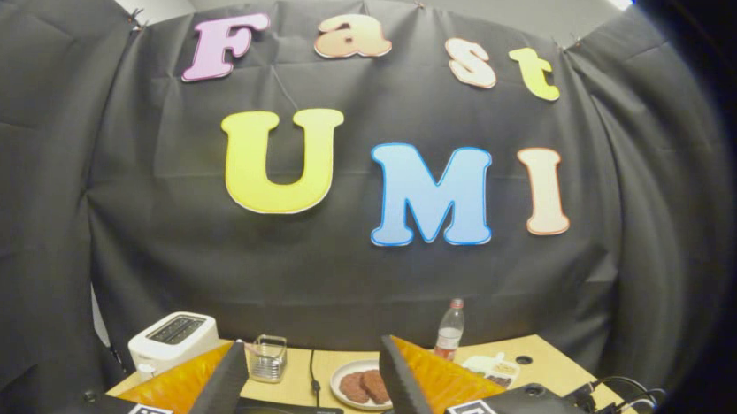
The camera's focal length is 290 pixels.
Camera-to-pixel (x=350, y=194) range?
78.2 centimetres

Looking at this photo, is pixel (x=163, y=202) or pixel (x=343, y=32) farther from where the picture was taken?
Pixel (x=343, y=32)

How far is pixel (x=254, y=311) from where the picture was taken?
74.3 centimetres

